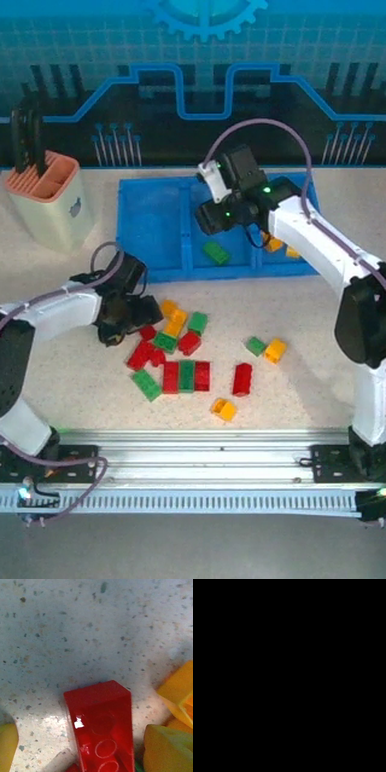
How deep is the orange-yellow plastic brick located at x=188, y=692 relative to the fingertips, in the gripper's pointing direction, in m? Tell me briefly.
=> 0.009 m more.
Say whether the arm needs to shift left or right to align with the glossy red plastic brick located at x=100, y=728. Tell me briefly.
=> From what I can see, right.
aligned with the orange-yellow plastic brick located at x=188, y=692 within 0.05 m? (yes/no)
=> No
